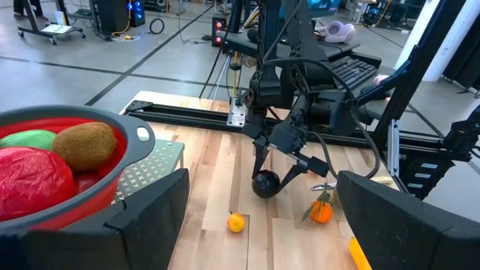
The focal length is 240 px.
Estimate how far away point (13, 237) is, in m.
0.035
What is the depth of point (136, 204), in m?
0.071
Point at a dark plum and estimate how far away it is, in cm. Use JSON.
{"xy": [264, 184], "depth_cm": 49.3}
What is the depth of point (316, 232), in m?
0.461
